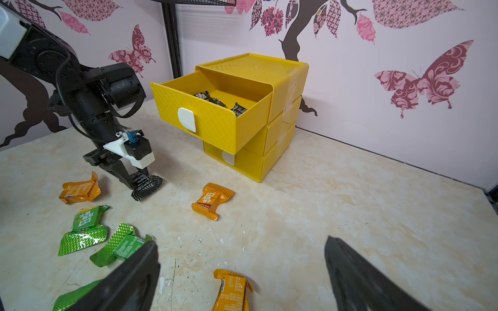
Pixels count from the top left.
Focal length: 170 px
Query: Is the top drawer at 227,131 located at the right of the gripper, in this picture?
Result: No.
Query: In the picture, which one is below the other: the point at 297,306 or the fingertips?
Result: The point at 297,306.
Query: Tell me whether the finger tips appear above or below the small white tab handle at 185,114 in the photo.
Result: Below.
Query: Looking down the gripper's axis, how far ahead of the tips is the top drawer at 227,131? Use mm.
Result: ~171 millimetres.
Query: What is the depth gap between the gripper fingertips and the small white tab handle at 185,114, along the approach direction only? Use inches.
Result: ~8.0 inches.
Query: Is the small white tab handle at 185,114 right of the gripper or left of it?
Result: Left.
